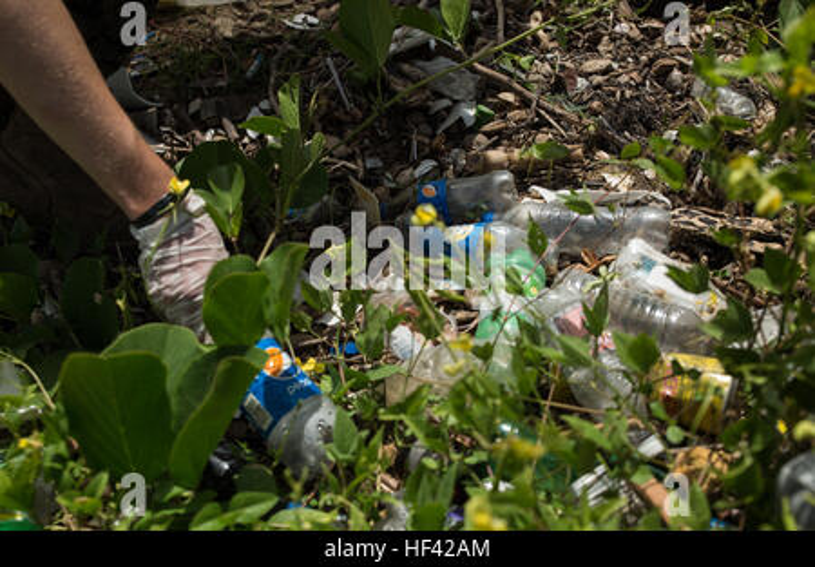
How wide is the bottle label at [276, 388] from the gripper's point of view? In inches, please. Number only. 2.3
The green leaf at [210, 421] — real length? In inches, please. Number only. 4.1
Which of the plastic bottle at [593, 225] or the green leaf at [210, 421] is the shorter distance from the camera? green leaf
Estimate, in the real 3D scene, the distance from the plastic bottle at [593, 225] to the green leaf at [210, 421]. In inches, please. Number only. 20.2
